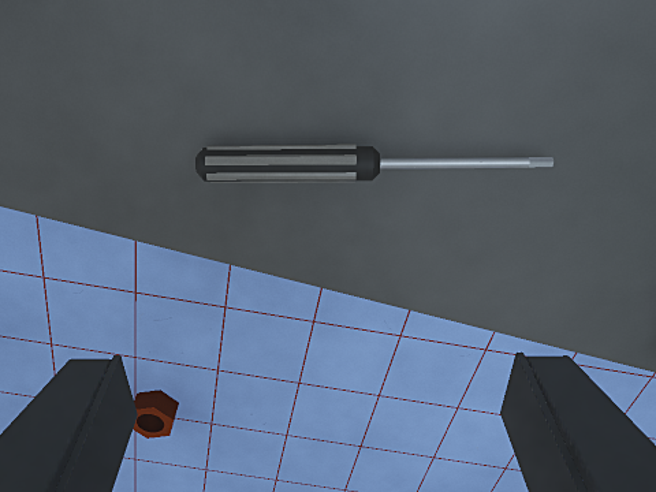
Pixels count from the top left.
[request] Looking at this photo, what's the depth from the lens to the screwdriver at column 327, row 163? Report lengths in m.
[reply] Approximately 0.220 m
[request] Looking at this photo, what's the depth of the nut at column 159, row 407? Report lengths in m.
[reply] Approximately 0.310 m
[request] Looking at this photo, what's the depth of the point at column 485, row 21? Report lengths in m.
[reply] Approximately 0.205 m
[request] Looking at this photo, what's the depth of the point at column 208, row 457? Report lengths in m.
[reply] Approximately 0.353 m
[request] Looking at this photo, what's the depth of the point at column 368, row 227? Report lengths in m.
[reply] Approximately 0.254 m
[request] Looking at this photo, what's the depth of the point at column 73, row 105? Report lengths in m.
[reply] Approximately 0.223 m
